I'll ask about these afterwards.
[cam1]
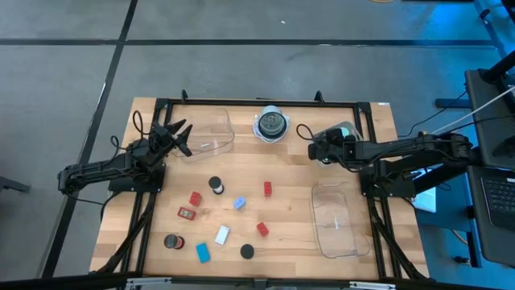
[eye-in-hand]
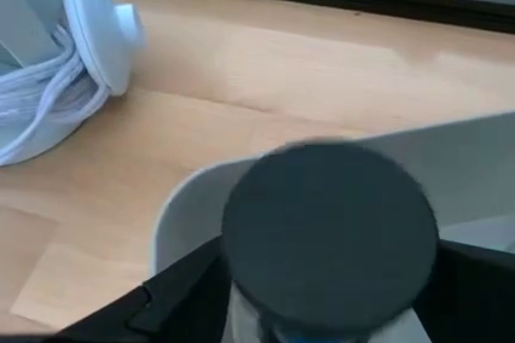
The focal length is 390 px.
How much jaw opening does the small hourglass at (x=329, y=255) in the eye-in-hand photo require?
About 0.043 metres.
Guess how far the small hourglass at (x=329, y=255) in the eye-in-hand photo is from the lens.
0.077 metres or so.
